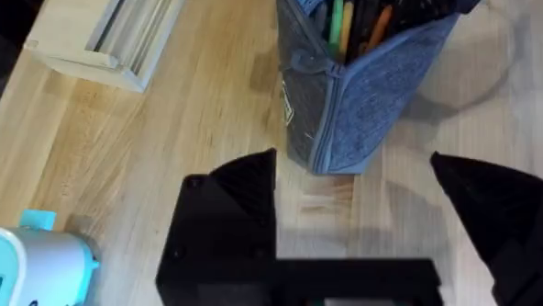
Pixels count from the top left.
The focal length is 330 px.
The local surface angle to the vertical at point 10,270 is 89°.
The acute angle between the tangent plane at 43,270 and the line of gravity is 1°.
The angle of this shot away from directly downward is 18°.
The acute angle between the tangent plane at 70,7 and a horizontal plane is 2°.
